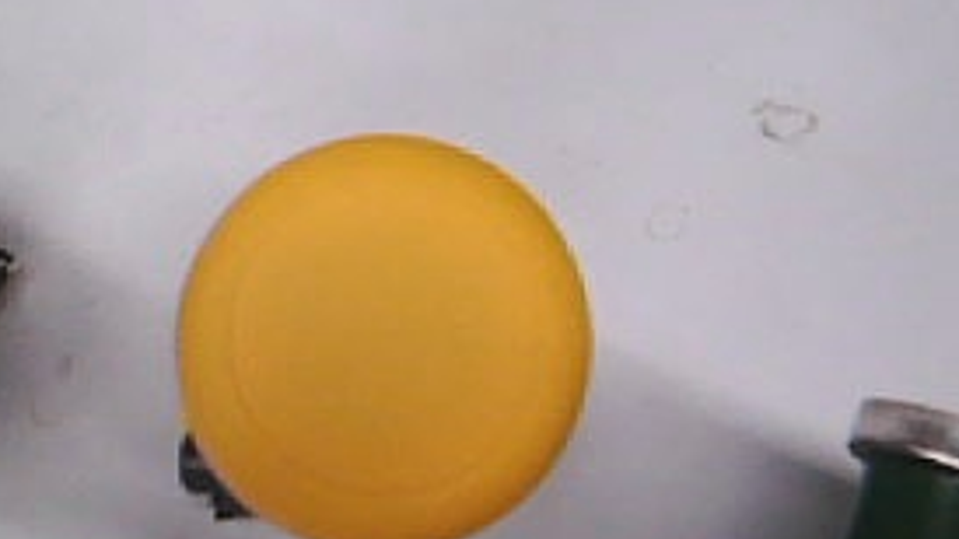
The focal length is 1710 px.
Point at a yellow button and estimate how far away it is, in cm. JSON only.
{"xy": [386, 330], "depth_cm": 15.8}
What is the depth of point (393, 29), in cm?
24.3
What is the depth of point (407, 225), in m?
0.161
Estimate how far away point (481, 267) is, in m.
0.160
